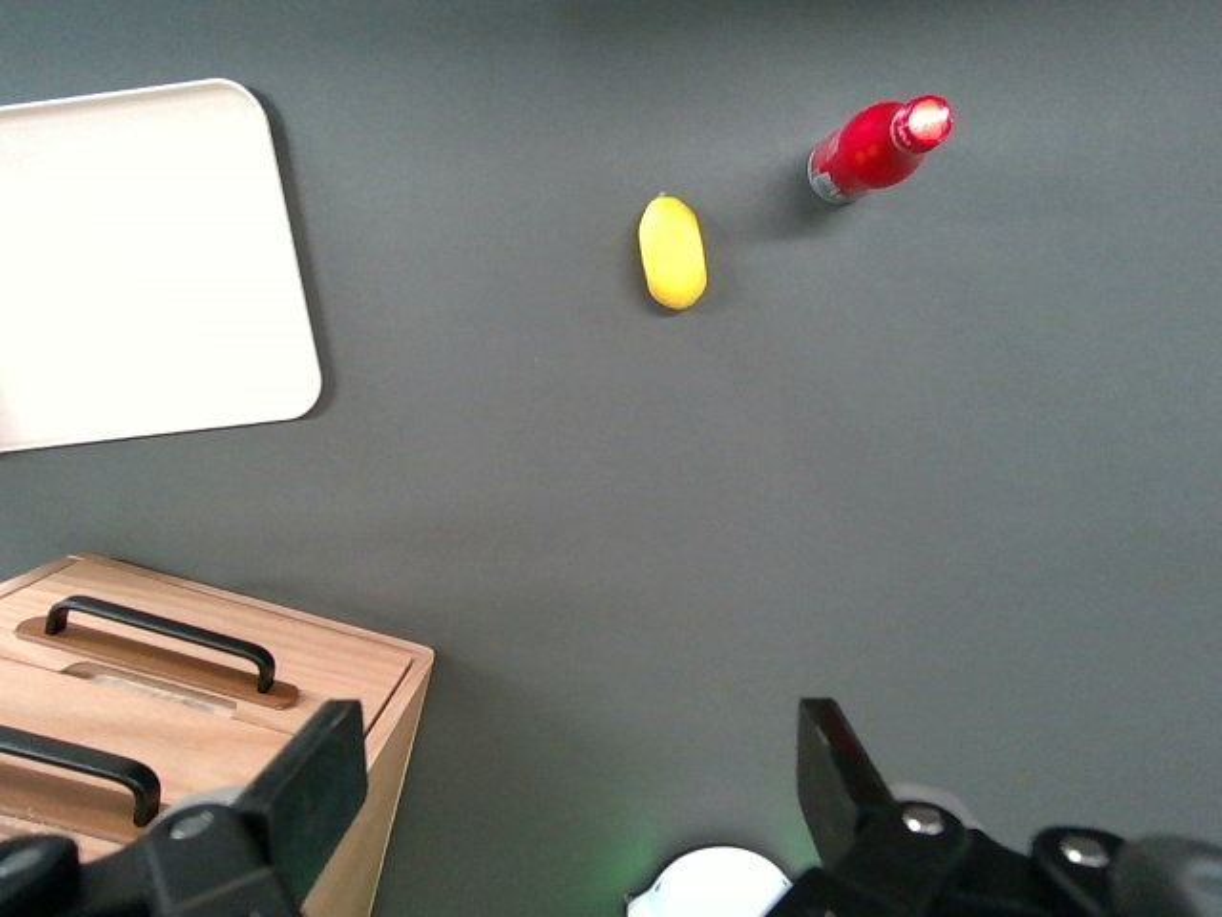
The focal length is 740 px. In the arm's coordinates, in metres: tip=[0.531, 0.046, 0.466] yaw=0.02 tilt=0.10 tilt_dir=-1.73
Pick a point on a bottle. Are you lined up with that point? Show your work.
Bottle: at (881, 148)
Spot straight below the gripper: (619, 398)
Gap right in the image: about 0.161 m
Gap up in the image: about 0.166 m
Image right, in the arm's axes = (cos(yaw), sin(yaw)) = (cos(0.02), sin(0.02)) = (1.000, 0.020)
Image up, in the arm's axes = (-sin(yaw), cos(yaw)) = (-0.020, 1.000)
Move = gap right * image right + gap up * image up = 0.161 * (1.000, 0.020) + 0.166 * (-0.020, 1.000) = (0.158, 0.169) m
New position = tip + move = (0.531, 0.046) + (0.158, 0.169) = (0.689, 0.215) m
Length of the move = sqrt(0.158^2 + 0.169^2) = 0.231 m
Lined up (within 0.02 m)? 0.231 >= 0.02, so no
